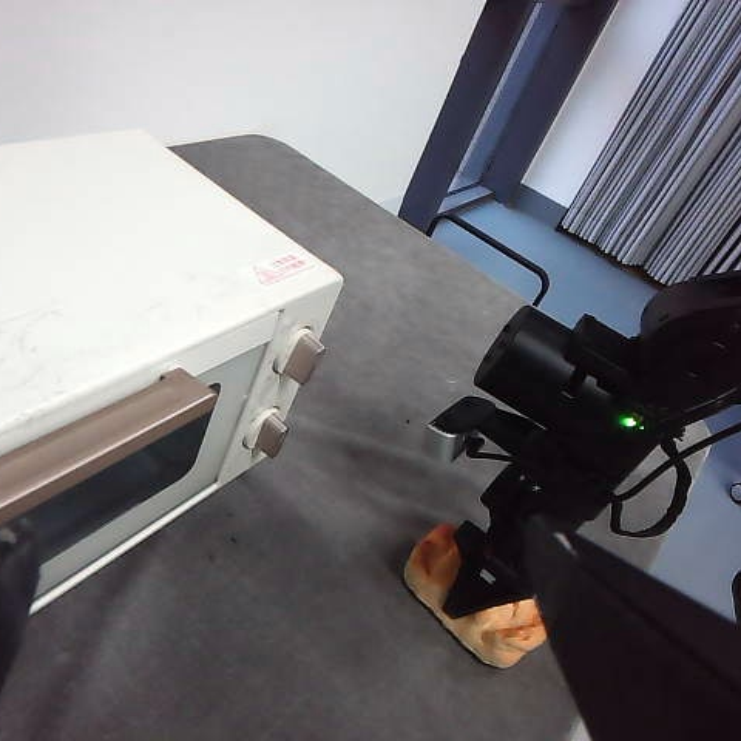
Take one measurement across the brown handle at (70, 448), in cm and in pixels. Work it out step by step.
Actual size ≈ 2.5 cm
Opposite edges: (60, 428), (85, 478)
Size in the image = √((85 − 60)² + (478 − 428)²) = 56 px
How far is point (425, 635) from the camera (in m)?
0.515
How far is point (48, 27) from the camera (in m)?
0.747
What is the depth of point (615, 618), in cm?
9.5
